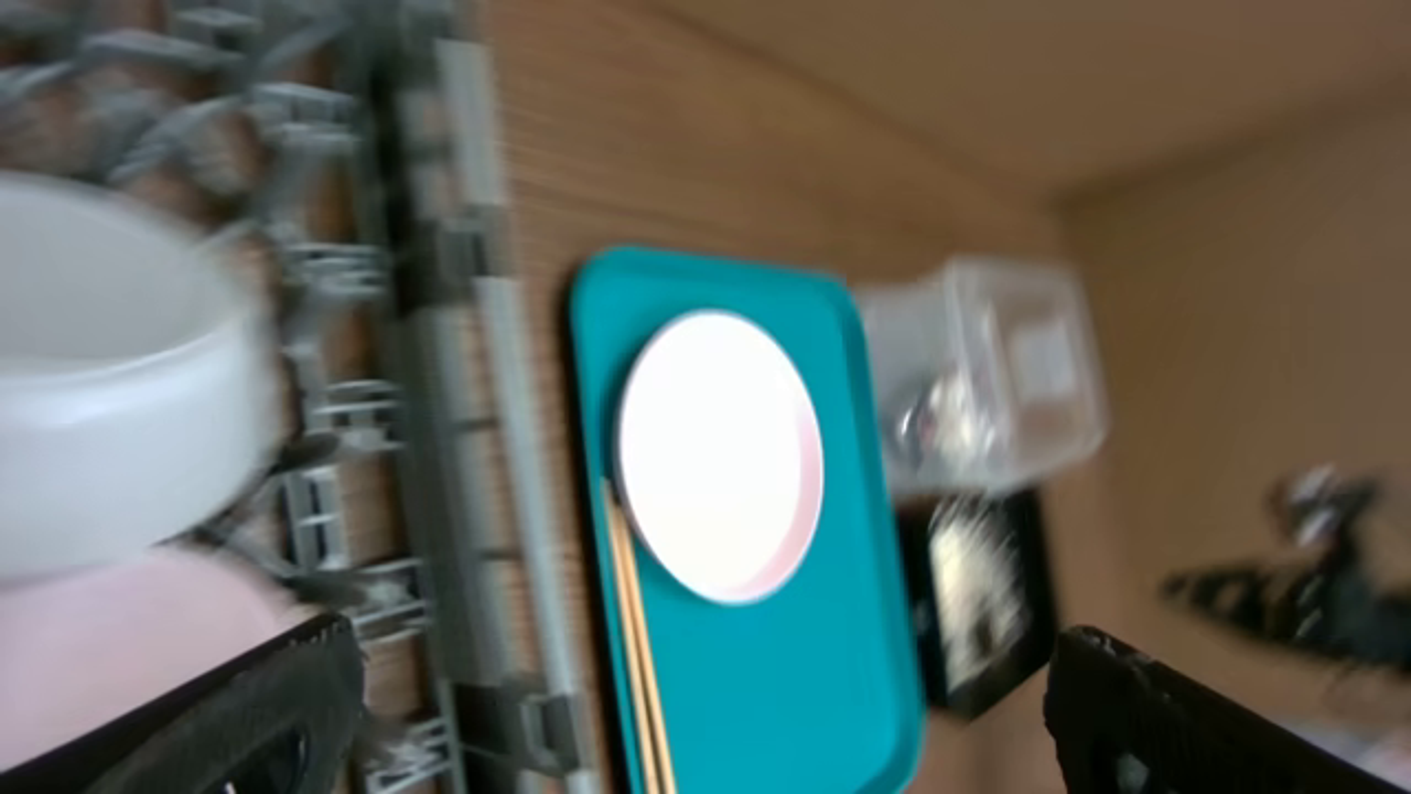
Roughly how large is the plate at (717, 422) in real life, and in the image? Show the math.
Real span ≈ 19.2 cm
Edge pixels: (720, 312), (720, 601)
Apparent span = 601 - 312 = 289 px
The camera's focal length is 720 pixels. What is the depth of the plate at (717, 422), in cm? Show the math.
Depth = focal length · real span / apparent span = 720 · 19.2 / 289 = 47.8 cm
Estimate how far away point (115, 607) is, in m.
0.188
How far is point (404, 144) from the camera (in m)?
0.304
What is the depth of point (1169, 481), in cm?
103.3
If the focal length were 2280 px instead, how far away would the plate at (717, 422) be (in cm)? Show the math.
Depth = focal length · real span / apparent span = 2280 · 19.2 / 289 = 151.5 cm
